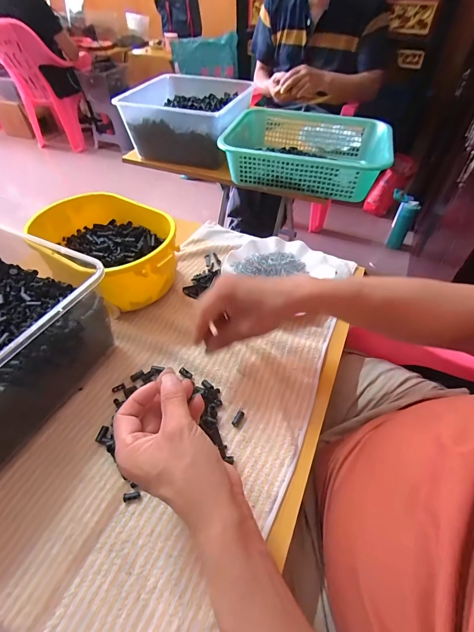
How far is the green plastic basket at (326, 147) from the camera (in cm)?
79.6
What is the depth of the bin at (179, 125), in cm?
88.7
